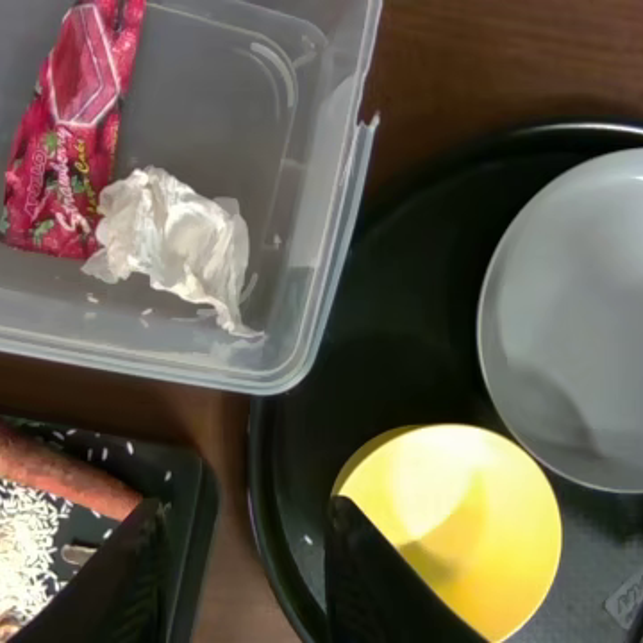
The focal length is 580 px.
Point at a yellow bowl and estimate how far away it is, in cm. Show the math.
Location: (442, 481)
Opposite edges: (389, 432), (547, 590)
Apparent size = sqrt((547 - 389)^2 + (590 - 432)^2) = 223 px
Actual size: about 11.5 cm
Depth = focal length * actual size / apparent size = 580 * 11.5 / 223 = 29.9 cm
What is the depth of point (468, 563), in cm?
32.6
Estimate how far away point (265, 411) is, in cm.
31.3
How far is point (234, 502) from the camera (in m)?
0.329
